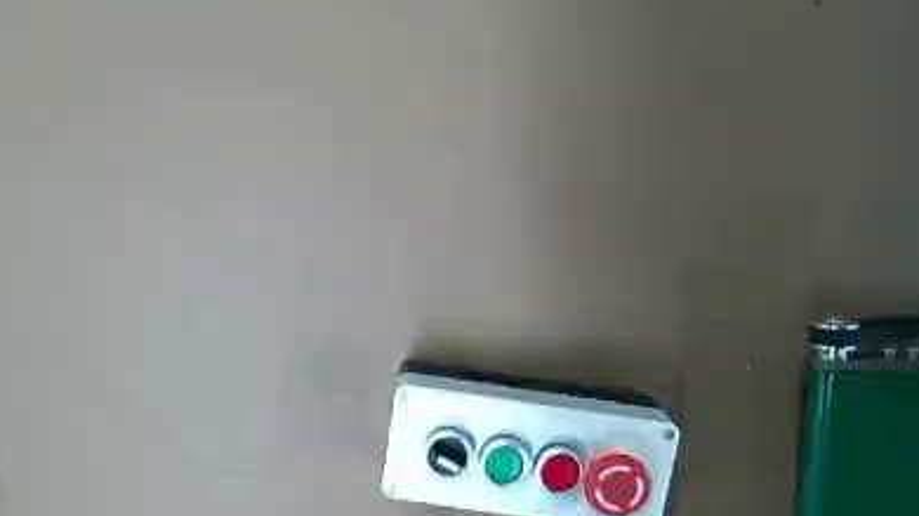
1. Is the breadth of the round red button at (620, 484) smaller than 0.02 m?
No.
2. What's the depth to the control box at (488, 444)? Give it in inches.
Roughly 21.1 in from the viewpoint.
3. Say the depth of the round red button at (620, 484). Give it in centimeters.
The round red button at (620, 484) sits about 52.4 cm away.
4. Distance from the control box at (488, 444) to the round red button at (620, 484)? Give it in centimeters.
Close to 7.9 cm.
